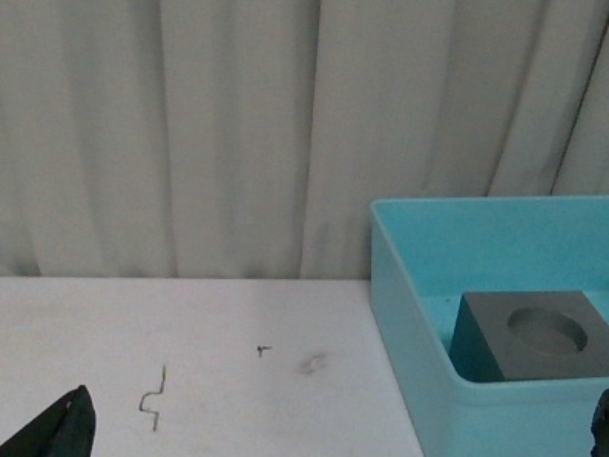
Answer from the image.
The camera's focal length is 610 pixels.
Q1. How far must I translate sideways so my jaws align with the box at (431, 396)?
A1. Maybe 0.089 metres to the right.

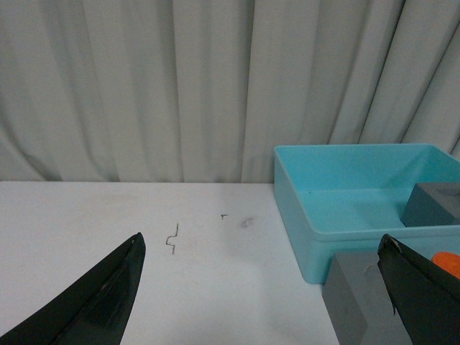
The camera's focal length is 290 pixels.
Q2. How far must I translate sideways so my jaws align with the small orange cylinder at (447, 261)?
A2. Maybe 0.240 metres to the right.

